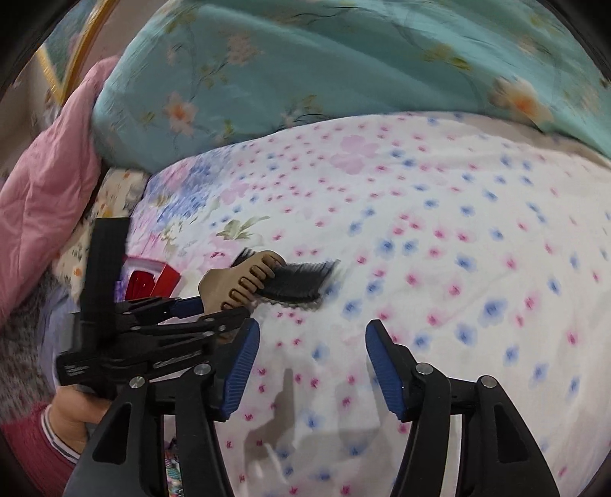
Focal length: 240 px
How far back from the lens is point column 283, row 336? About 19.4 cm.
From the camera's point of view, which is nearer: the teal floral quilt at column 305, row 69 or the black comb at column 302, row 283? The black comb.
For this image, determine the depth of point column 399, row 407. About 6.6 cm.
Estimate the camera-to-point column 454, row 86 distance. About 19.6 cm.
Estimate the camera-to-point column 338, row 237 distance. About 23.0 cm.
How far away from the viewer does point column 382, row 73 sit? About 21.9 cm.
